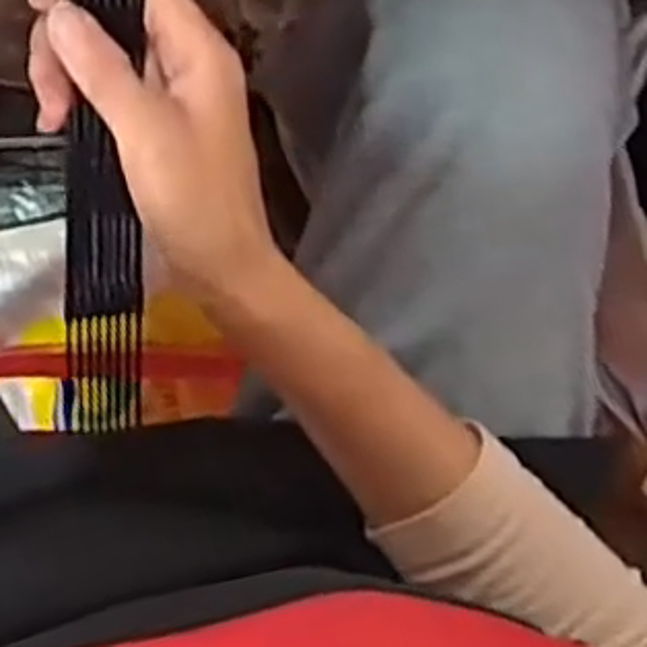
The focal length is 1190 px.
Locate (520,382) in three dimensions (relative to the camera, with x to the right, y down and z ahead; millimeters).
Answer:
(87, 25, 550)

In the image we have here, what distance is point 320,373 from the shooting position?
0.456 m

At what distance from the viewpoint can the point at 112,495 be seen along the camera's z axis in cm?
54.3

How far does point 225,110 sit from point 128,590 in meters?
0.230

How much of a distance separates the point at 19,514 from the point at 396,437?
0.181 metres

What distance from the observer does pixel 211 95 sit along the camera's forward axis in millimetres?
426

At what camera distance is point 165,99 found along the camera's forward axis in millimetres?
428

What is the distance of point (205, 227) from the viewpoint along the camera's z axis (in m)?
0.430

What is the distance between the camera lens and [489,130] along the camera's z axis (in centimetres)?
51.3

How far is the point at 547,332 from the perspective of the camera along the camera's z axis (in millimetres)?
549

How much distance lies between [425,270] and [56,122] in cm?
18.0

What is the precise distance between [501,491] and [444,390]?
67 mm

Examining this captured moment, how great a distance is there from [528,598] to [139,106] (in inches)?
9.58

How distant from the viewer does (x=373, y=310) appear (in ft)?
1.775

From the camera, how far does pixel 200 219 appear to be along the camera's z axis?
0.429m

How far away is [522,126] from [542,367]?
0.111 metres

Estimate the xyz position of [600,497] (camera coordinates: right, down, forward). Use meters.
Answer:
(0.238, 0.147, 1.084)

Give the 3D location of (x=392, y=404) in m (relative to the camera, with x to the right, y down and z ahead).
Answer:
(0.026, 0.030, 0.465)
